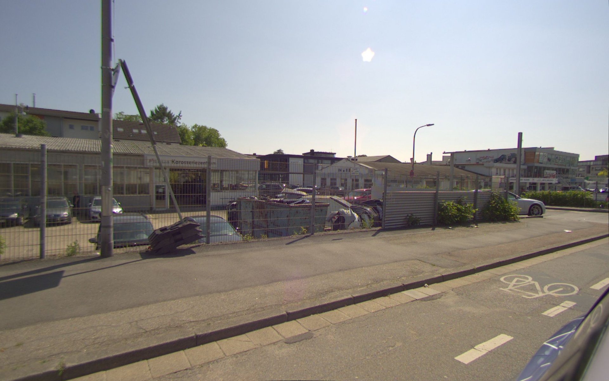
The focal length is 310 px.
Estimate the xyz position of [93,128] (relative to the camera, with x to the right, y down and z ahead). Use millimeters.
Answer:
(-37756, -10235, 57533)

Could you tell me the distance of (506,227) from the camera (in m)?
10.4

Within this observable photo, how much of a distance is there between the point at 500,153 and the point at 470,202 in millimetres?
82070

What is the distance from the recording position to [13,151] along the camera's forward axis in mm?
22062

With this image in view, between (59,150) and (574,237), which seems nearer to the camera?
(574,237)

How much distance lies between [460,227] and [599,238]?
4.43 m

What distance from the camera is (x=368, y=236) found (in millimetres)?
7560

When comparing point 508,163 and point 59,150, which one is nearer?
point 59,150

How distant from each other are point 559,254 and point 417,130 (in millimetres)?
16781

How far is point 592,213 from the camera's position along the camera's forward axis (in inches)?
797

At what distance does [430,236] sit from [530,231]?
4166mm

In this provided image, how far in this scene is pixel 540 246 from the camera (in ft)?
25.5

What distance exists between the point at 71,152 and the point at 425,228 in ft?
85.1

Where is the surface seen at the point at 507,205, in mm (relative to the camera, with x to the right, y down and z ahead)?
(8227, 698, 12502)

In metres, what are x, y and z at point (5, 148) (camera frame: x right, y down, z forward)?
(-20.45, -2.56, 21.85)

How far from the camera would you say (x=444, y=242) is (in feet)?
24.9

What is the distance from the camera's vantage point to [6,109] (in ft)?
161

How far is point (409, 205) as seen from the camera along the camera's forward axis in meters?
9.48

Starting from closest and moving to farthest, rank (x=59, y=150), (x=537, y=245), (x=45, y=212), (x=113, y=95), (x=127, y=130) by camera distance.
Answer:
(x=45, y=212)
(x=113, y=95)
(x=537, y=245)
(x=59, y=150)
(x=127, y=130)

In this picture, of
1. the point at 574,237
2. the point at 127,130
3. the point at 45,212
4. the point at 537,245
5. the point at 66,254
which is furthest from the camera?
the point at 127,130

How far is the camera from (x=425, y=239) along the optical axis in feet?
25.5

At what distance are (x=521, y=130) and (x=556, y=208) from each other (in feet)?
24.8

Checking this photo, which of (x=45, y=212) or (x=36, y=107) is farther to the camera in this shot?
(x=36, y=107)
